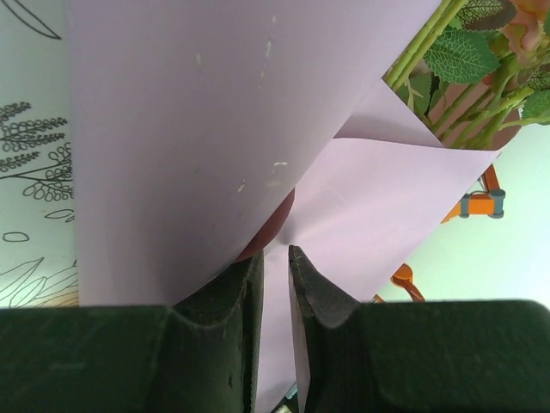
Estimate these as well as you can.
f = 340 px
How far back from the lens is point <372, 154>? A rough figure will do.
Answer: 15 cm
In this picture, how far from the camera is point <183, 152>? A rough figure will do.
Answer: 9 cm
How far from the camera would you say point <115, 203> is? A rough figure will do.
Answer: 9 cm
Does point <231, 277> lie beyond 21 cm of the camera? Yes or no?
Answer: no
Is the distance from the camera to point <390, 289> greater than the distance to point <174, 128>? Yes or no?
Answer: yes
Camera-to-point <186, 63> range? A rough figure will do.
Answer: 8 cm
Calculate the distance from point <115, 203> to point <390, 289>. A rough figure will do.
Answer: 80 cm
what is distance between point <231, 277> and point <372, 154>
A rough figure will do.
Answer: 9 cm
